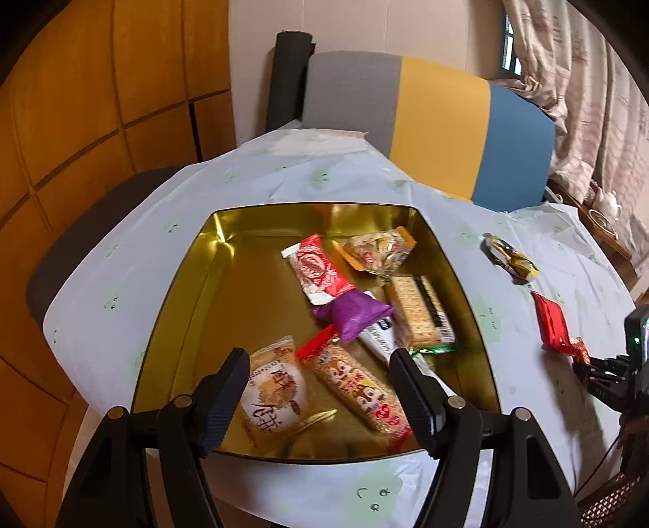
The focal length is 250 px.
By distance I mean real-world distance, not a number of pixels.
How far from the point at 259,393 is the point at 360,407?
0.254 ft

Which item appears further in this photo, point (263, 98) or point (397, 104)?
point (263, 98)

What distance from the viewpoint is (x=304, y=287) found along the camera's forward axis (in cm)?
26.4

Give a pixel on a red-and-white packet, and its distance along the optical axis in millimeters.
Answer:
[319, 270], 266 millimeters

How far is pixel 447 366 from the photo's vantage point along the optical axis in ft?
0.68

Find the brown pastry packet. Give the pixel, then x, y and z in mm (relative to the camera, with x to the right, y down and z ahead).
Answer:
(273, 395), at (-34, 84, 175)

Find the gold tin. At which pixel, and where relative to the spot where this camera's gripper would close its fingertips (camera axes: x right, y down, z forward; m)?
(195, 284), offset (-0.139, -0.033, 0.130)

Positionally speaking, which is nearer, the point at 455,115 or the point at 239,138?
the point at 455,115

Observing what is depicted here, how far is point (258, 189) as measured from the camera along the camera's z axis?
1.409ft

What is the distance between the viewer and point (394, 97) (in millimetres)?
731

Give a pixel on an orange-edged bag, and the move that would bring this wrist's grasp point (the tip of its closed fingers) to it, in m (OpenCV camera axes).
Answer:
(379, 252), offset (0.070, -0.070, 0.145)

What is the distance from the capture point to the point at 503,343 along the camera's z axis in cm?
22.8

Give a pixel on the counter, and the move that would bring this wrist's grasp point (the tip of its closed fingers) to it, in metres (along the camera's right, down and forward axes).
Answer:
(252, 179), offset (-0.133, -0.245, 0.332)

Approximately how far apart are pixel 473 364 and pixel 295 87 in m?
1.17

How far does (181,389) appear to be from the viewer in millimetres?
195

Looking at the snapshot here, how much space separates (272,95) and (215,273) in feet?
3.43

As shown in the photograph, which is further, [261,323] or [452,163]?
[452,163]

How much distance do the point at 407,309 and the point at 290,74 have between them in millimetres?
1130

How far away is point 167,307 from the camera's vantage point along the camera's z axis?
0.662 ft

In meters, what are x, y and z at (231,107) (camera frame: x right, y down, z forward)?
(-0.487, -0.987, 1.093)

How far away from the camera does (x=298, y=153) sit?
0.57m

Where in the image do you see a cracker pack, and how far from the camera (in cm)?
(418, 311), 22.3 cm

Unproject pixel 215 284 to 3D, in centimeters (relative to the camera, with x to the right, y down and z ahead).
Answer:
(-12.2, 0.0, 28.3)
